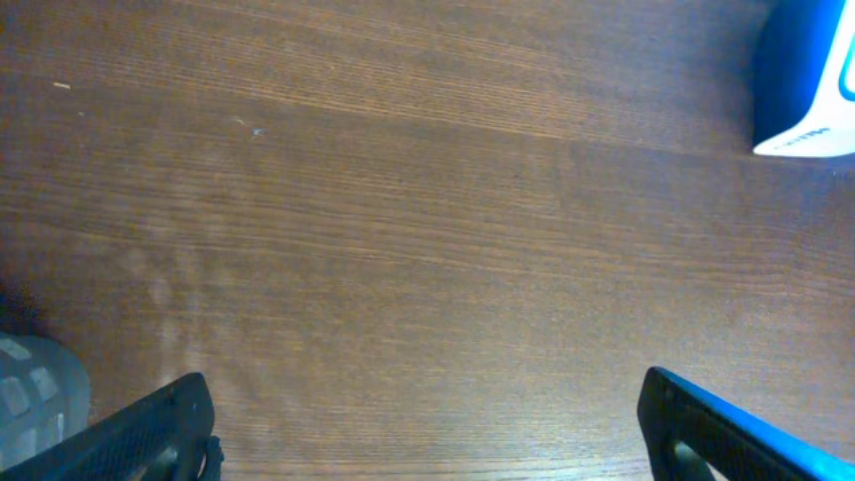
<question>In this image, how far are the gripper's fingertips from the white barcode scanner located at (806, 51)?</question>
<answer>about 14.7 inches</answer>
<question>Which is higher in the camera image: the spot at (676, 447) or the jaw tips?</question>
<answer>the jaw tips</answer>
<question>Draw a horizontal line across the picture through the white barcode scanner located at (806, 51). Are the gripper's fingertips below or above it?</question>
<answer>below</answer>
